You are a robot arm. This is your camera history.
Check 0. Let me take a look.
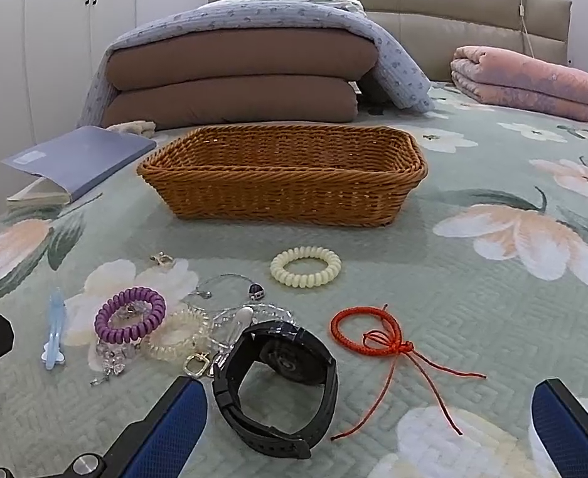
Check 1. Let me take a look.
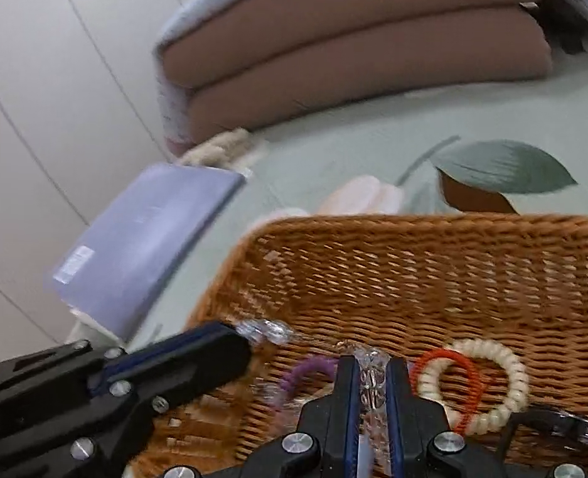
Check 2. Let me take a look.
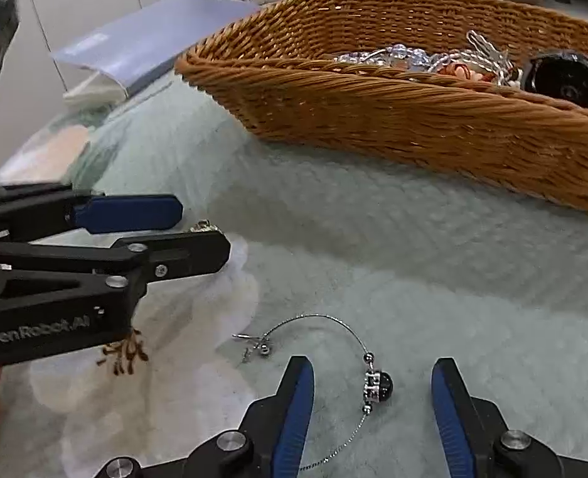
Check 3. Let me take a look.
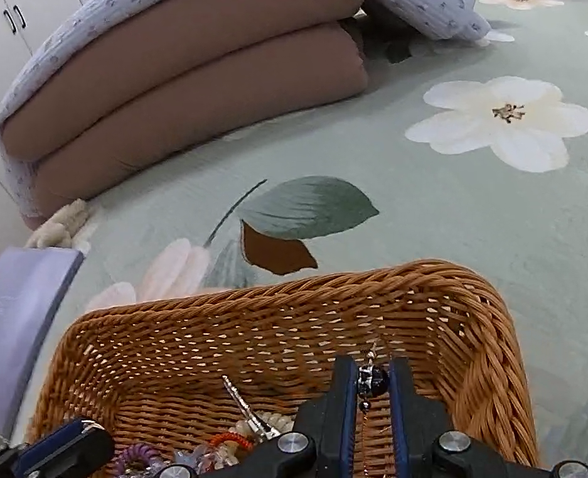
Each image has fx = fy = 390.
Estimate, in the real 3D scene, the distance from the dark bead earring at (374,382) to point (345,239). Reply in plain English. 17.7 cm or so.
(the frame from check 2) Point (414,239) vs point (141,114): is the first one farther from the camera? nope
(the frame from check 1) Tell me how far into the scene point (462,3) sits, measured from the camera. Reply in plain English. It's 38.9 cm away.
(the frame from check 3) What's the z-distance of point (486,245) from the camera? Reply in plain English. Estimated at 23.1 cm.
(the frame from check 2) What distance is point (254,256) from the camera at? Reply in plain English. 17.1 cm from the camera.
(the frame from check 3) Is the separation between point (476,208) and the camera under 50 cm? yep
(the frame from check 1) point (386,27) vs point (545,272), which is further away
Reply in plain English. Point (386,27) is farther.
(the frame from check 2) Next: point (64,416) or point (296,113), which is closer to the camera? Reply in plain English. Looks like point (64,416).
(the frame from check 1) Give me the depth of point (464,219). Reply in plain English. Point (464,219) sits about 18.6 cm away.
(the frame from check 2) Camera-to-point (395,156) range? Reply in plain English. Its depth is about 18.9 cm.
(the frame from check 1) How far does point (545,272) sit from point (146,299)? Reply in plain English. 36.5 cm
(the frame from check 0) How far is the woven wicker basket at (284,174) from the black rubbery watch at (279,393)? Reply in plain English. Around 18.5 cm, point to point.
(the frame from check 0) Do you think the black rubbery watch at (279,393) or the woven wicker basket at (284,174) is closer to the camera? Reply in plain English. I'd say the black rubbery watch.
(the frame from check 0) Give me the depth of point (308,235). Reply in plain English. 35.5 cm or so.
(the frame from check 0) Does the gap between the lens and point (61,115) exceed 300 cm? nope
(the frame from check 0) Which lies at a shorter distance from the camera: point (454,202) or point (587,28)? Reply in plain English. Point (454,202) sits closer.
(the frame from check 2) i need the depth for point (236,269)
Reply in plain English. Depth: 16.8 cm.
